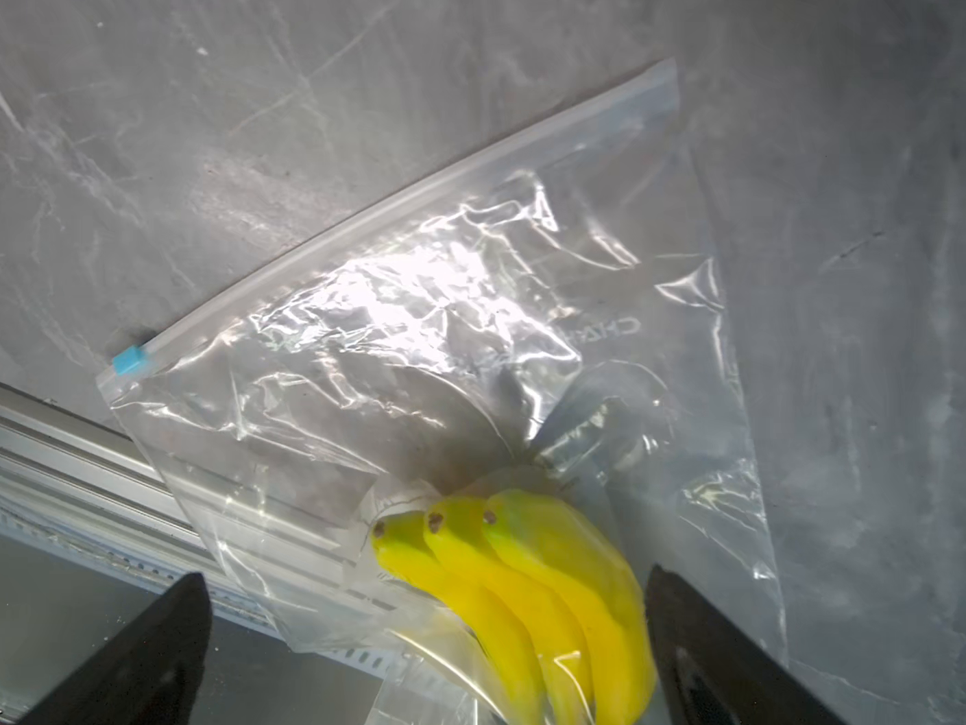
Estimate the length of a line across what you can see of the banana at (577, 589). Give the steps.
True size ≈ 10.7 cm
Endpoints: (525, 492), (643, 711)
Size in pixels = √((643 − 525)² + (711 − 492)²) = 249 px
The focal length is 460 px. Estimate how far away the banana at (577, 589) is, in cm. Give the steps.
Depth = focal length × true size ÷ size in pixels = 460 × 10.7 ÷ 249 = 19.8 cm
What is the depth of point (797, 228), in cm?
15.6
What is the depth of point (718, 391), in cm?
19.1
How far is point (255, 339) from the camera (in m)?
0.213
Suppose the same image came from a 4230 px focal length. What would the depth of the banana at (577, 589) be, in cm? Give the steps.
Depth = focal length × true size ÷ size in pixels = 4230 × 10.7 ÷ 249 = 181.8 cm
